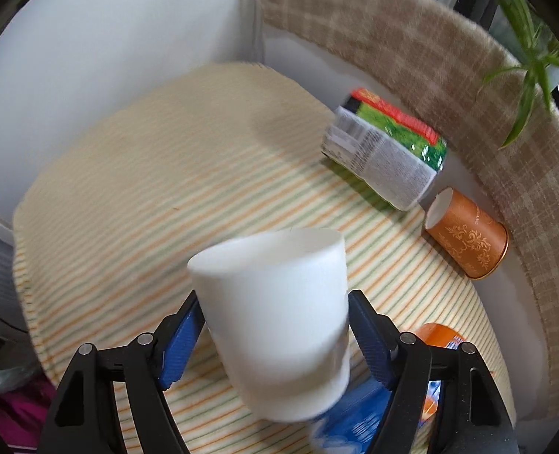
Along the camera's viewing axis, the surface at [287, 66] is 0.31 meters out.
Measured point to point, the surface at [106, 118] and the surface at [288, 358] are 0.35 meters apart.
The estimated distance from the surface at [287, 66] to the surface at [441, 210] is 0.31 meters.
